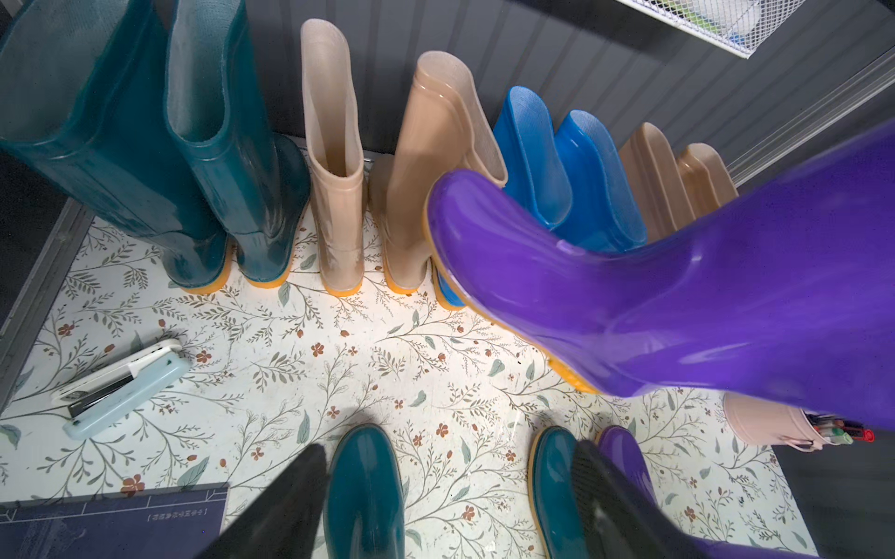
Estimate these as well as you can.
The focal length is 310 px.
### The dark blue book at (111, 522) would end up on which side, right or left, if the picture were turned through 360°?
left

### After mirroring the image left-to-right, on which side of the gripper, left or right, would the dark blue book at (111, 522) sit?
right

